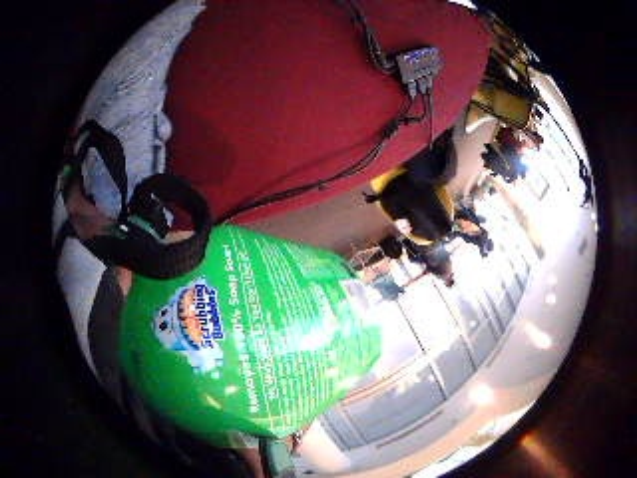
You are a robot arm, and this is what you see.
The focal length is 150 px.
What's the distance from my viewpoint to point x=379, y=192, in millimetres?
About 858 mm.
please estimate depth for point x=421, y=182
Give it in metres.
About 0.718 m.
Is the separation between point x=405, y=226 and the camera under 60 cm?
No.
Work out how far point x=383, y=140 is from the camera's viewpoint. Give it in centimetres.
About 18.3 cm.
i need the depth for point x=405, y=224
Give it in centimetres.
About 81.5 cm.
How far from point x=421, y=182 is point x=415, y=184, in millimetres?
About 42 mm.
